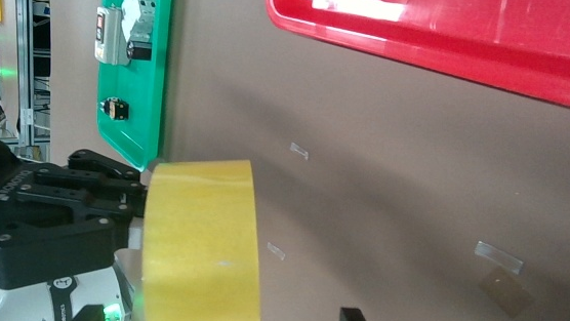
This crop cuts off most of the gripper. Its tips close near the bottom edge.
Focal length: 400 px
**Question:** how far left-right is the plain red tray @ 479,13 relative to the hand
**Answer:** Right by 17 cm

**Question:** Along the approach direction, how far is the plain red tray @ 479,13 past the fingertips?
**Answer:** 13 cm

